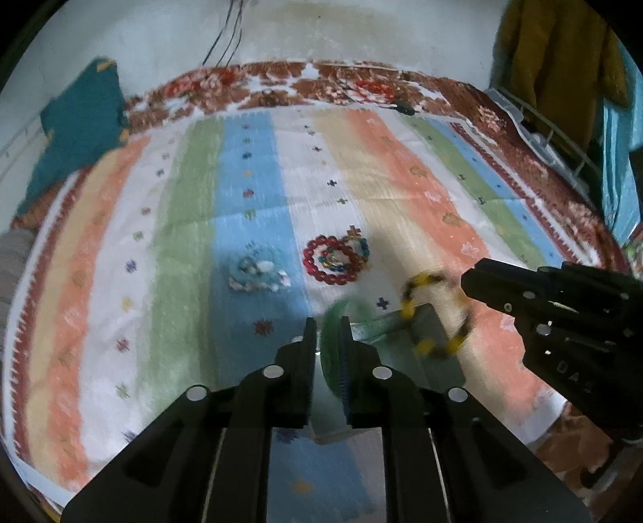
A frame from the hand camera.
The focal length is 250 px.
Operator: Let me know the depth of the surface at column 395, row 233. I need it in inches. Just the number.
Robot: 13.9
Operator: What depth does the camera see the surface at column 148, row 266 at in inches? Just the number.
Robot: 11.0
Operator: The surface at column 278, row 90 is how far from the camera in inches? Just the number.
Robot: 24.5
Operator: Would you say the surface at column 388, row 231 lies more than 8 inches from where the camera is?
Robot: Yes.
Operator: Hey, which is nearer the camera, the surface at column 387, row 372 or the surface at column 233, row 374?
Robot: surface at column 387, row 372
Operator: What depth does the camera see the surface at column 391, row 338 at in inches? Just the number.
Robot: 10.1
Operator: Estimate the real-world distance between the surface at column 148, row 266 and the surface at column 388, row 231. I need it in inches. Just the number.
Robot: 13.8
